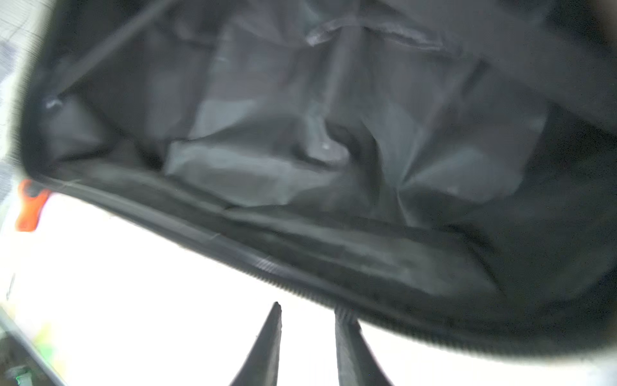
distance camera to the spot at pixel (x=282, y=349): 19 cm
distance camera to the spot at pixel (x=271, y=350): 7 cm
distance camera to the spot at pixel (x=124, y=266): 28 cm
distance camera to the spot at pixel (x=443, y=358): 16 cm
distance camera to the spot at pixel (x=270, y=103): 20 cm
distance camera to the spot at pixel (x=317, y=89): 18 cm
